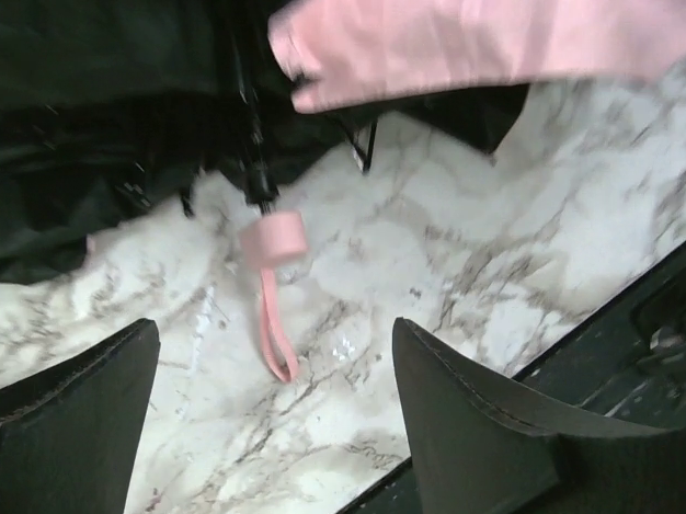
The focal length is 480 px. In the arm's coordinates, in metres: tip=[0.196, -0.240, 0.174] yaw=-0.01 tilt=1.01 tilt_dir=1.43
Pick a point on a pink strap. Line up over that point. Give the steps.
Pink strap: pixel (274, 243)
Going straight down, the gripper lands at: (231, 329)
Gap right in the picture ≈ 0.017 m
Gap up in the picture ≈ 0.045 m
Picture right, in the arm's axes = (cos(yaw), sin(yaw)) = (cos(-0.01), sin(-0.01)) = (1.000, -0.010)
Picture up, in the arm's axes = (-sin(yaw), cos(yaw)) = (0.010, 1.000)
Move = gap right × picture right + gap up × picture up = 0.017 × (1.000, -0.010) + 0.045 × (0.010, 1.000) = (0.017, 0.045) m
Goal = tip + move = (0.196, -0.240) + (0.017, 0.045) = (0.213, -0.195) m
Length of the move = √(0.017² + 0.045²) = 0.048 m
Lined up to begin with (within 0.02 m)? 0.048 ≥ 0.02, so no
